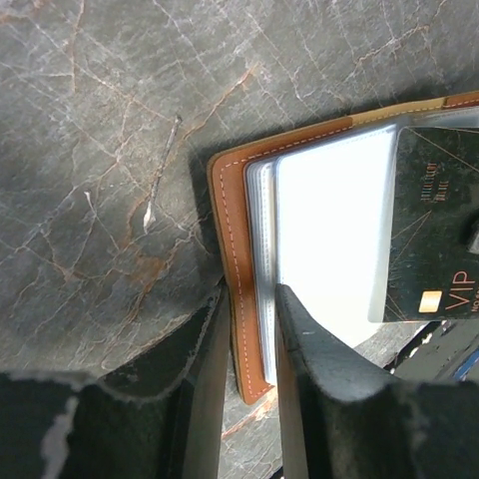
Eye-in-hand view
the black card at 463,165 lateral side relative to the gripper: right
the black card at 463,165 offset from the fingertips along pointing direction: 4.3 cm
